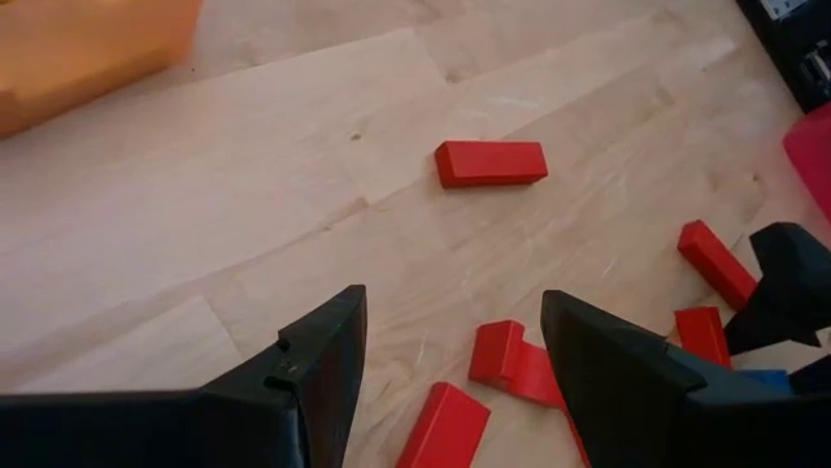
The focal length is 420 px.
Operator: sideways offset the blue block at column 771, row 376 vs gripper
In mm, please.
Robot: Right 256 millimeters
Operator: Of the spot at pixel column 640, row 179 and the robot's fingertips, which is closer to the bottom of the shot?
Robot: The robot's fingertips
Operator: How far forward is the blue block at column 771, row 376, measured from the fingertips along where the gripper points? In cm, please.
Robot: 16.4 centimeters
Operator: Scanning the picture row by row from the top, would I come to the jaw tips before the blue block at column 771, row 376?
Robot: Yes
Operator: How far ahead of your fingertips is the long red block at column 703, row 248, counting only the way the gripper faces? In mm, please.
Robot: 220 millimeters
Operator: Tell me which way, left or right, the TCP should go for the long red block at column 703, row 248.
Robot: Right
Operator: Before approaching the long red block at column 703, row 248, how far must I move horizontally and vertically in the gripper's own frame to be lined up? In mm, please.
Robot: Right 220 millimeters, down 69 millimeters
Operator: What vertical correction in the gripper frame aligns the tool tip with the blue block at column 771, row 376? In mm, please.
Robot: Down 150 millimeters
